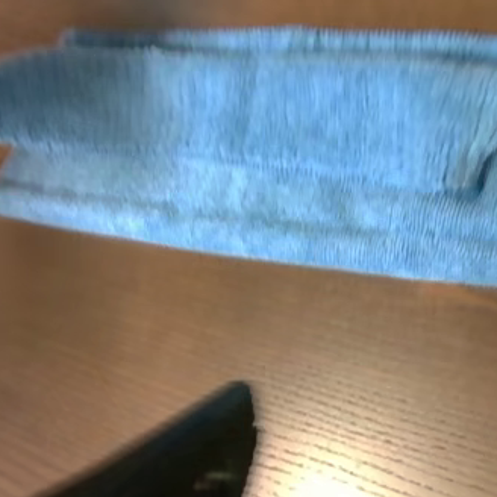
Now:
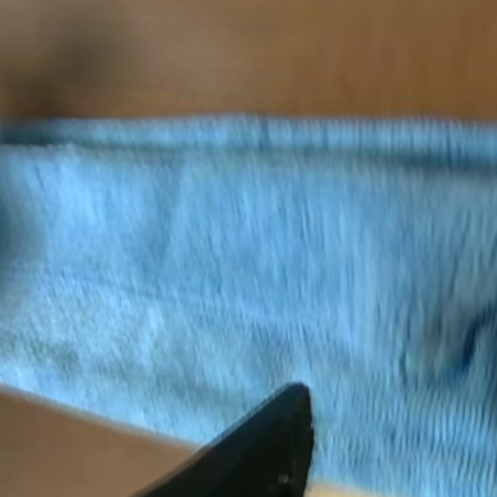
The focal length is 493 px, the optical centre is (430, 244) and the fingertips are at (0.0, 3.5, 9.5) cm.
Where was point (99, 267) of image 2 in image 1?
[188, 143]
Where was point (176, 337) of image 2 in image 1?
[259, 190]
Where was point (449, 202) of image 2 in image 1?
[473, 79]
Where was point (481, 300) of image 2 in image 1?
[492, 144]
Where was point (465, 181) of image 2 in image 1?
[484, 65]
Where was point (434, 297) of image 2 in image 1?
[464, 138]
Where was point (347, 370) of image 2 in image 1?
[398, 199]
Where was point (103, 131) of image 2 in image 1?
[174, 37]
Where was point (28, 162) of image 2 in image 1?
[117, 61]
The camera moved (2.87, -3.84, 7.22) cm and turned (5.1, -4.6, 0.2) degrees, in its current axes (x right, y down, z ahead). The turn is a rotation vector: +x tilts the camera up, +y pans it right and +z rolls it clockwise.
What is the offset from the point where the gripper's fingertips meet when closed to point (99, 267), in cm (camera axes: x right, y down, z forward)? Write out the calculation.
In image 1: (188, 143)
Lens distortion: small
With the camera's turn undone = (188, 143) rotated by (-5.1, 4.6, -0.2) degrees = (238, 191)
Shift in x = 238 - 99 = 139 px
Pixels from centre = 238 - 430 = -192 px
Depth = (focal length × move right - pixels from centre × move ahead) / shift = (493 × 2.87 - (-192) × 7.22) / 139 = (1414.91 - (-1386.24)) / 139 = 2801.15 / 139 = 20.2 cm
Right of the camera ≈ -13.8 cm
Down from the camera ≈ 0.9 cm
From the fingertips = (right, down, depth) - fingertips = (-13.8, 0.9, 20.2) - (0.0, 3.5, 9.5) = (-13.8, -2.6, 10.7) cm
Is that point where the fingertips would close? no
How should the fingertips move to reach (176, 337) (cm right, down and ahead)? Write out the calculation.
In image 1: (259, 190)
Lens distortion: small
With the camera's turn undone = (259, 190) rotated by (-5.1, 4.6, -0.2) degrees = (303, 235)
Shift in x = 303 - 176 = 127 px
Pixels from centre = 303 - 430 = -127 px
Depth = (focal length × move right - pixels from centre × move ahead) / shift = (493 × 2.87 - (-127) × 7.22) / 127 = (1414.91 - (-916.94)) / 127 = 2331.85 / 127 = 18.4 cm
Right of the camera = (x - centre x) × depth / focal length = (176 - 430) × 18.4 / 493 = -9.5 cm
Down from the camera = (y - centre y) × depth / focal length = (337 - 244) × 18.4 / 493 = 3.5 cm
From the fingertips = (right, down, depth) - fingertips = (-9.5, 3.5, 18.4) - (0.0, 3.5, 9.5) = (-9.5, 0.0, 8.9) cm
Is that point where the fingertips would close? no
